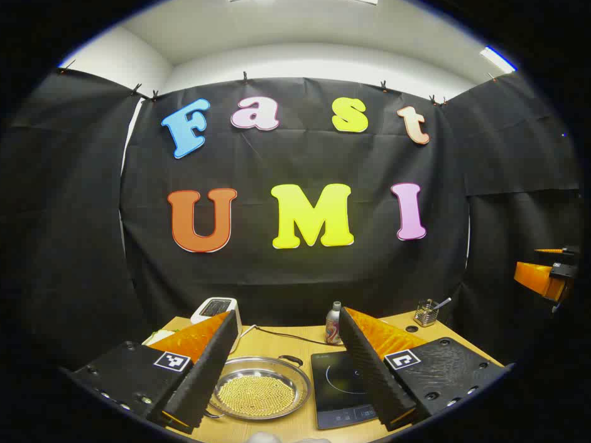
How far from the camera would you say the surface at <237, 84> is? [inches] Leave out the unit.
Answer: 29.5
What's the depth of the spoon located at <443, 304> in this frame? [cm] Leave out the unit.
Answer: 51.6
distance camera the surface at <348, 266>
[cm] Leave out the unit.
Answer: 76.6
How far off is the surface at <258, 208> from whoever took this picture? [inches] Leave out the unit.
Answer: 29.8
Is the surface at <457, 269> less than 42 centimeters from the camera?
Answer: no
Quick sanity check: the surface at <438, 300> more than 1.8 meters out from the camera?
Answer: no
